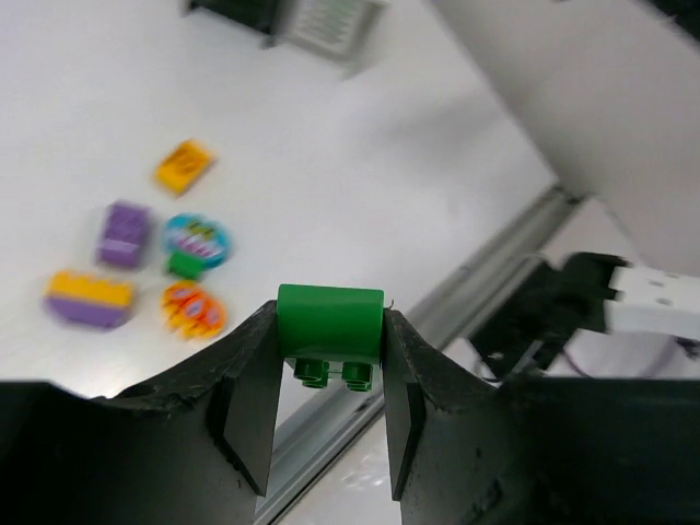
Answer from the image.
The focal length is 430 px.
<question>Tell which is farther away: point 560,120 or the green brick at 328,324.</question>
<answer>point 560,120</answer>
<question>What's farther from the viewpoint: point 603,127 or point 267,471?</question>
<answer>point 603,127</answer>
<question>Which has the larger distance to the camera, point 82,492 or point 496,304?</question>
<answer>point 496,304</answer>
